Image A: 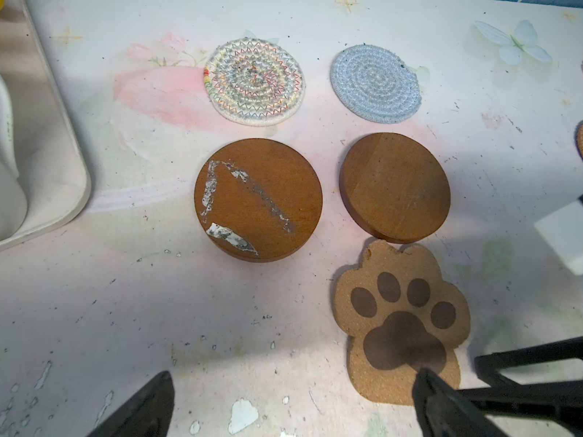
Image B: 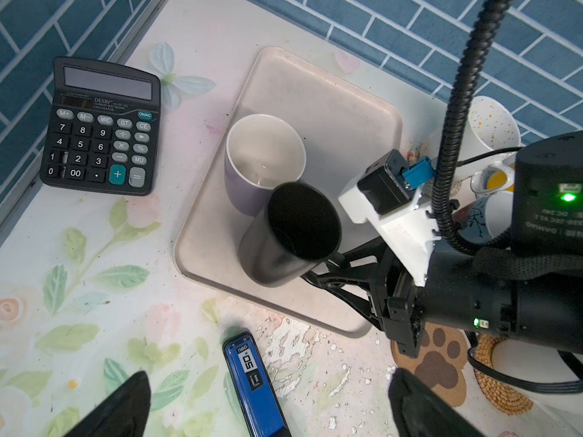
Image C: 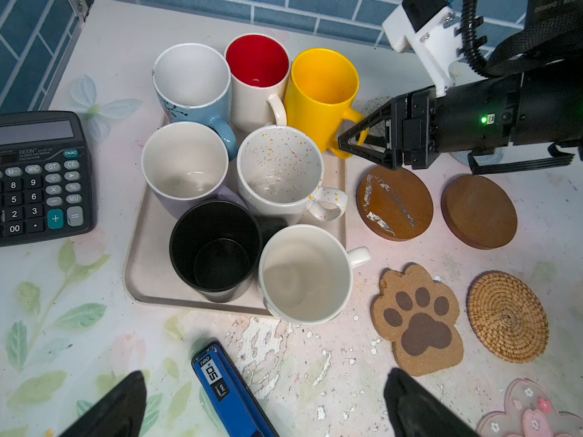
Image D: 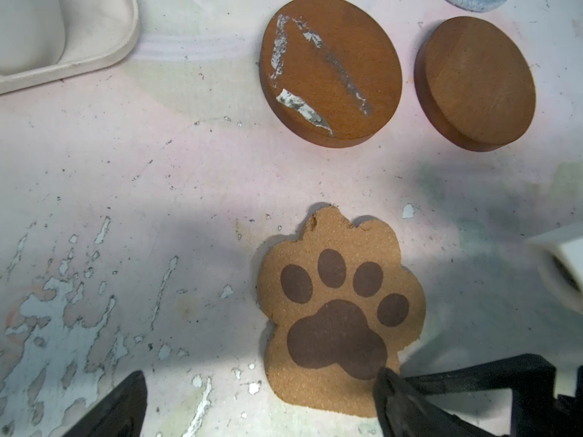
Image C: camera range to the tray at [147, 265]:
0.28 m
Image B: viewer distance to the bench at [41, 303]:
0.23 m
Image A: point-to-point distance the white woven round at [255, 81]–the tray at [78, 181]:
0.18 m
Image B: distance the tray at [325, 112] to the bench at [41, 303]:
0.45 m
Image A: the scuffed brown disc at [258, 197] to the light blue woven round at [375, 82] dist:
0.19 m
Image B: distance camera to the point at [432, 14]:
0.46 m
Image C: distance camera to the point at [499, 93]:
0.22 m
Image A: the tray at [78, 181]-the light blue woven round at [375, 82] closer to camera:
the tray
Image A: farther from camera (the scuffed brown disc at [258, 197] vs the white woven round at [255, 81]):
the white woven round
